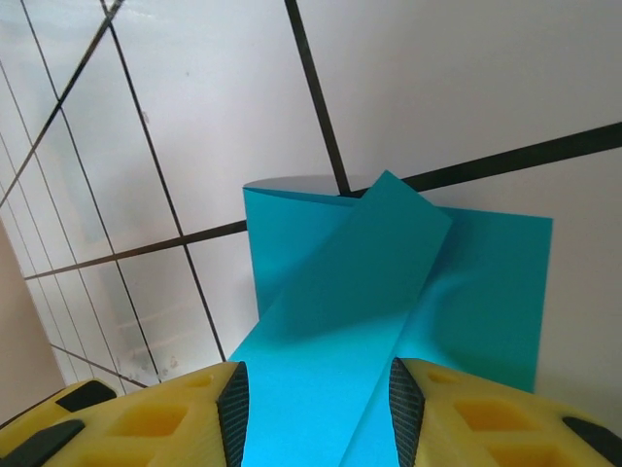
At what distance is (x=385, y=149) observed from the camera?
9.2 cm

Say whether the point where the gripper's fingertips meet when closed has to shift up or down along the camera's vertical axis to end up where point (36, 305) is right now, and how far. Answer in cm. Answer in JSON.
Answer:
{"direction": "down", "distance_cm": 6.1}

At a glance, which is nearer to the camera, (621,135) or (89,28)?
(621,135)

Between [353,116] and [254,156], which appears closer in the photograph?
[353,116]

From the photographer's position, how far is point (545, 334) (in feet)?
0.259

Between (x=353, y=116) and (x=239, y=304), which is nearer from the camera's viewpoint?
(x=353, y=116)

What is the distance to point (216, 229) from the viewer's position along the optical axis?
0.504 ft

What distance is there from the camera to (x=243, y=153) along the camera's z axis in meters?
0.128

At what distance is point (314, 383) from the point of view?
112 mm

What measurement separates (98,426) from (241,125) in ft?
0.304

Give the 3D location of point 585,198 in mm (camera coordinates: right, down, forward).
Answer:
(49, -7, 68)

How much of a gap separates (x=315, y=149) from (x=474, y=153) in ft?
0.143

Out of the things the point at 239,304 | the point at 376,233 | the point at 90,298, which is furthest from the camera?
the point at 90,298

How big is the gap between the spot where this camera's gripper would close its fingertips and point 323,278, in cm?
2.5

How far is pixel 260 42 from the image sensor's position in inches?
4.27

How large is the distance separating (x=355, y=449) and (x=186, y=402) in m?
0.072

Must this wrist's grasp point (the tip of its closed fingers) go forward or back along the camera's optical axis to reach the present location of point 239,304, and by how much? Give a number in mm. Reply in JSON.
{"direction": "forward", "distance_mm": 65}

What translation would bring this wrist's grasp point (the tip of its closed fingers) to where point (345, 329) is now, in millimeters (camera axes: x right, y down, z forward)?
(7, -11, 7)

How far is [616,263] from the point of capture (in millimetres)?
67

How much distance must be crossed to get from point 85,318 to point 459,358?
0.363m

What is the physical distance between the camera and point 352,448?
119 mm

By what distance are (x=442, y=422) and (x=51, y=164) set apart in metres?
0.320

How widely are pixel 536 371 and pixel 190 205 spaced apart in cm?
13.4

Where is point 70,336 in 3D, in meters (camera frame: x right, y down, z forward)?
(-0.274, 0.112, 0.433)

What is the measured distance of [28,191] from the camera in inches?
14.39

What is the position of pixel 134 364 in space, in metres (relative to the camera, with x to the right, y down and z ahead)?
(-0.133, 0.096, 0.289)

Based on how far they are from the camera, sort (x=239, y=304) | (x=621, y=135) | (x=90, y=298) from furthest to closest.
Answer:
1. (x=90, y=298)
2. (x=239, y=304)
3. (x=621, y=135)
